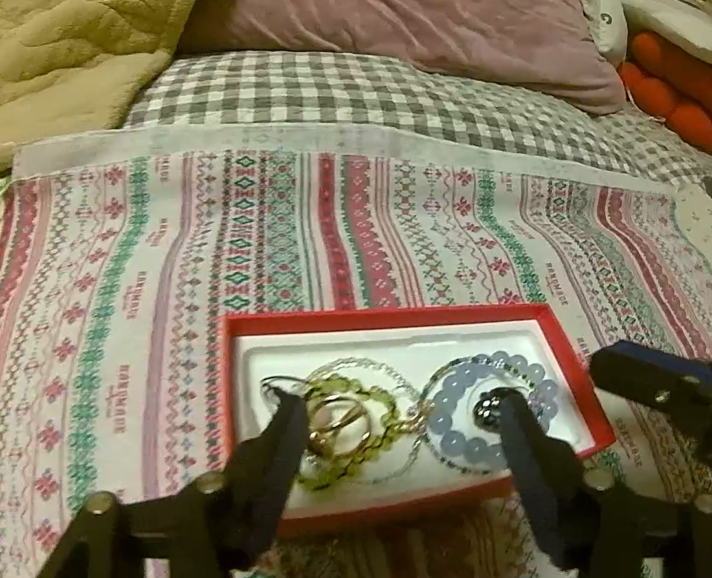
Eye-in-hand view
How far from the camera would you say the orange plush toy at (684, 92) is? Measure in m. 0.596 m.
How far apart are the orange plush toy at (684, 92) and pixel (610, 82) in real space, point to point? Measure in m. 0.258 m.
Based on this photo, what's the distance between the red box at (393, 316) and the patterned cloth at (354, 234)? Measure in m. 0.130 m.
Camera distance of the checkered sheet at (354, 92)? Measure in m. 0.373 m.
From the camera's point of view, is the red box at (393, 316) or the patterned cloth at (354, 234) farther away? The patterned cloth.
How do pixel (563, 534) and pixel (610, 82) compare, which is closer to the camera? Pixel (563, 534).
